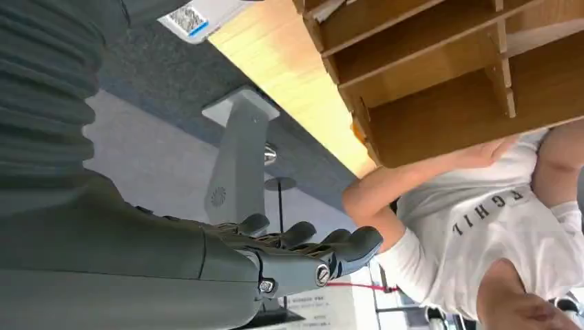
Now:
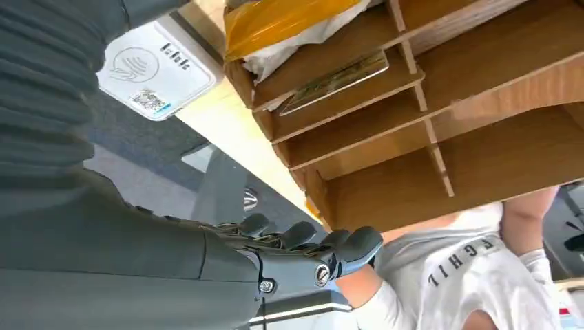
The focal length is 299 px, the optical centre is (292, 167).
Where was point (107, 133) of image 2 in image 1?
[128, 86]
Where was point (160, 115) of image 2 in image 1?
[197, 36]
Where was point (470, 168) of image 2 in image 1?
[535, 87]
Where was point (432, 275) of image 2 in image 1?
[456, 224]
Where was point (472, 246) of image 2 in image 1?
[501, 197]
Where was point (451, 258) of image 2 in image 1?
[477, 209]
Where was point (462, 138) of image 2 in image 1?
[527, 56]
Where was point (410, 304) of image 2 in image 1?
[433, 251]
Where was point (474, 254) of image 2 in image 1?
[502, 204]
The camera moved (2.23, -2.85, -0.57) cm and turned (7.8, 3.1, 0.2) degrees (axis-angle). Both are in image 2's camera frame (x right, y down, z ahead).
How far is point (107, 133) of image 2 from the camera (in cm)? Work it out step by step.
In image 1: (128, 86)
Lens distortion: small
Without the rotation = (128, 86) rotated by (-7.8, -3.1, -0.2) degrees = (111, 127)
Disparity in y = 127 - 133 = -6 px, too small to triangulate
Estimated depth ~ 141.1 cm
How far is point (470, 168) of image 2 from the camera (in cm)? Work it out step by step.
In image 1: (535, 87)
Lens distortion: small
Without the rotation = (535, 87) rotated by (-7.8, -3.1, -0.2) degrees = (503, 131)
Disparity in y = 131 - 168 = -37 px
Pixels from centre = 131 - 167 = -36 px
Depth = (focal length * move down - pixels from centre * move ahead) / disparity = (299 * (-2.85) - (-36) * (-0.57)) / (-37) = (-852.15 - 20.52) / (-37) = -872.67 / (-37) = 23.6 cm
